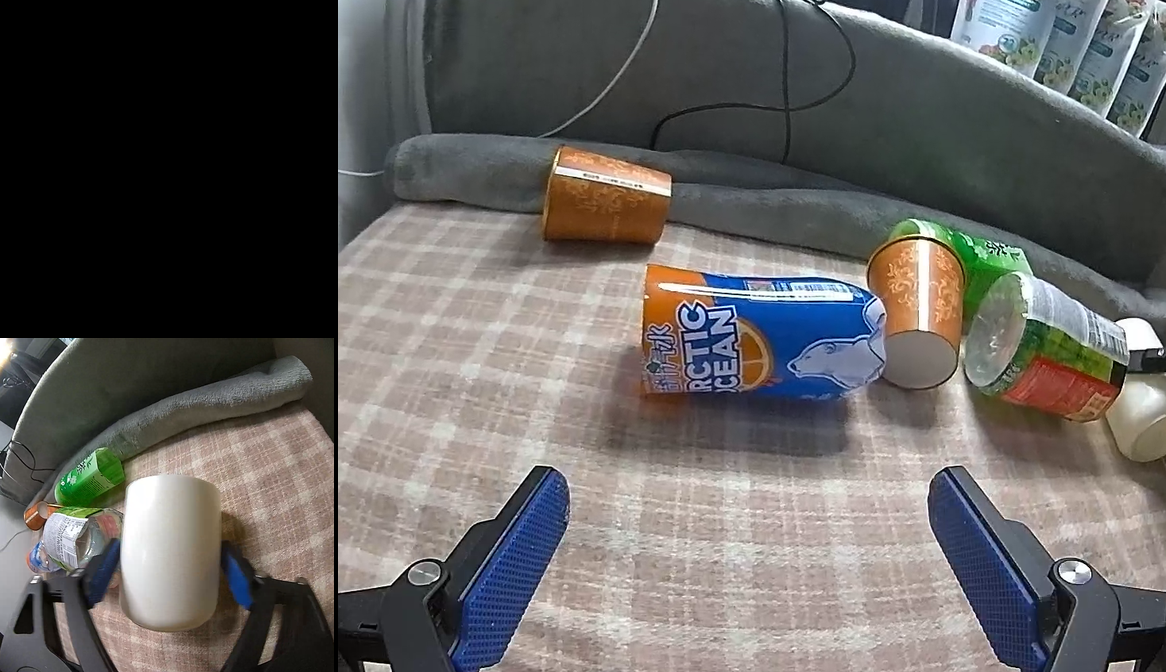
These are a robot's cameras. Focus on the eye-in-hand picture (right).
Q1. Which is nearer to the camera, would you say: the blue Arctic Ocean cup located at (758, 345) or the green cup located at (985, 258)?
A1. The blue Arctic Ocean cup.

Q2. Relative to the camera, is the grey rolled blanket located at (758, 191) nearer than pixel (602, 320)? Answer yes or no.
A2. No.

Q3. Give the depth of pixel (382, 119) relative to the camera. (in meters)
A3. 0.338 meters.

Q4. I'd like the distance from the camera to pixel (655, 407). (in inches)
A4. 9.6 inches.

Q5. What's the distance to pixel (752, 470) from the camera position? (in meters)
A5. 0.229 meters.

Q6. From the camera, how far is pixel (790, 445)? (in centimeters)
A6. 24.6 centimeters.

